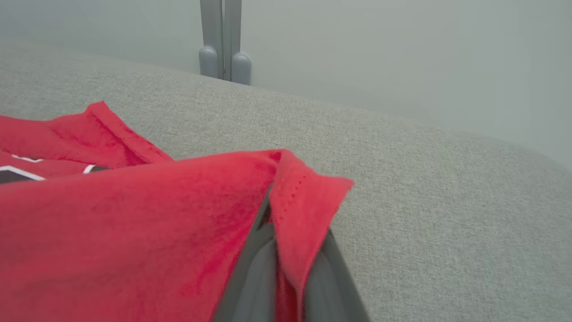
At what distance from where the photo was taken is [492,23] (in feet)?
1.480

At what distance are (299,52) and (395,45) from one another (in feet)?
0.574

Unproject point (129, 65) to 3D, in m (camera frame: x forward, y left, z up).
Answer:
(0.301, 0.173, 0.105)

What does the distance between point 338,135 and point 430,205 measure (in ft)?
0.333

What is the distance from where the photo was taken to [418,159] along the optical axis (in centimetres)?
27.0

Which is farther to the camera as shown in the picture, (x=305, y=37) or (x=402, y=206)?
(x=305, y=37)

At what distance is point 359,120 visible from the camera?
0.303m

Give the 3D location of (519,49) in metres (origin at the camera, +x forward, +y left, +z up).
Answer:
(0.473, -0.400, 0.191)

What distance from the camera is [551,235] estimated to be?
24.2 centimetres

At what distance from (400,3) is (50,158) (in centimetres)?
50.5

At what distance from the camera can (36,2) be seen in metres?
0.536

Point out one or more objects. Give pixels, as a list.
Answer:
- red garment (88, 229)

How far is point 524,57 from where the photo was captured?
1.581ft

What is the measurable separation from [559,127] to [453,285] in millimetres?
614

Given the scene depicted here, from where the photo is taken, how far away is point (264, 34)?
52.6cm

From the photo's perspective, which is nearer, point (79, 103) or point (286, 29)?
point (79, 103)

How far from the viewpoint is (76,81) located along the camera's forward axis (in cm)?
25.9
